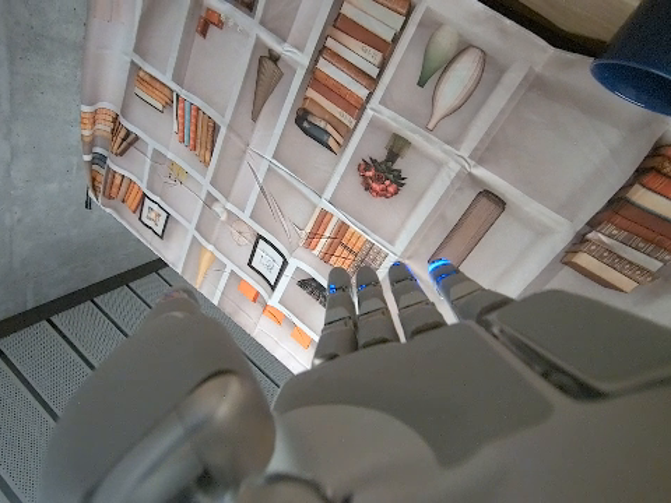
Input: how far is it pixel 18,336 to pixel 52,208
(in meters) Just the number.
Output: 0.521
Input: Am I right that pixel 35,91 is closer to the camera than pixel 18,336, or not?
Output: yes
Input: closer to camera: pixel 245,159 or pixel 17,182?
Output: pixel 245,159
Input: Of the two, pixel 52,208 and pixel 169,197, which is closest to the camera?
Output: pixel 169,197
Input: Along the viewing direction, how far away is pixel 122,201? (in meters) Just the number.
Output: 0.936
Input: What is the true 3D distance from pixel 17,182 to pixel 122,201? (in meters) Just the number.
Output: 0.385
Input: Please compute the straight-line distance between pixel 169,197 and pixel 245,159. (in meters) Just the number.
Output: 0.297
